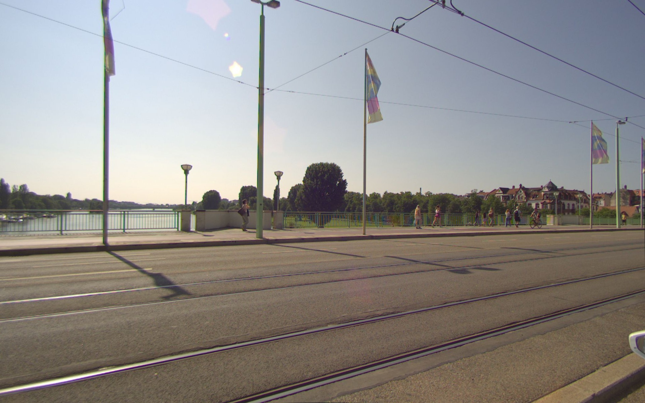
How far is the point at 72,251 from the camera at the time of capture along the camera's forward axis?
36.0 ft

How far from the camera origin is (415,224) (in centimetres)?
2399

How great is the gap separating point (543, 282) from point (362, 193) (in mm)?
12320

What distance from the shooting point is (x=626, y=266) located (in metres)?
8.22

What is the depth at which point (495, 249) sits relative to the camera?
1114 centimetres

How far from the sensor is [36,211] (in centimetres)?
1498

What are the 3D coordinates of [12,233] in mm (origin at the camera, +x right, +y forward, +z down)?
(-13168, 13960, 1209)

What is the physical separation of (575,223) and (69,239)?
42253mm

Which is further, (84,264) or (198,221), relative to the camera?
(198,221)

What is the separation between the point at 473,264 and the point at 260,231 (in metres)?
9.71

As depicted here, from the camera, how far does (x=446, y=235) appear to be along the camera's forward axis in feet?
62.5

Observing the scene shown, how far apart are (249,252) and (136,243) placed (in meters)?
4.88

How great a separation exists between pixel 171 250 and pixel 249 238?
382 cm

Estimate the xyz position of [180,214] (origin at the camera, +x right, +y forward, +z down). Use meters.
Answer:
(-7.74, 17.76, 0.53)

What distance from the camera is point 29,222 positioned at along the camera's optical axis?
1489 cm

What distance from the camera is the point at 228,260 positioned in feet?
29.6

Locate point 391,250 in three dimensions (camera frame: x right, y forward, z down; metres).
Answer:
(2.29, 11.41, 1.54)

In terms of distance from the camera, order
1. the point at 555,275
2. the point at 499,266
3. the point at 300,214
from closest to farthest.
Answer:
the point at 555,275 → the point at 499,266 → the point at 300,214

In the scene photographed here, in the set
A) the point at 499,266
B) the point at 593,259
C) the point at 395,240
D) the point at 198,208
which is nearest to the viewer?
the point at 499,266

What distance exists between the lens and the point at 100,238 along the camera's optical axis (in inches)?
501

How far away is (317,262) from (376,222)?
17.1 metres

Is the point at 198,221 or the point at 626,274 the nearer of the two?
the point at 626,274

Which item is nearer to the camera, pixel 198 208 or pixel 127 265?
pixel 127 265
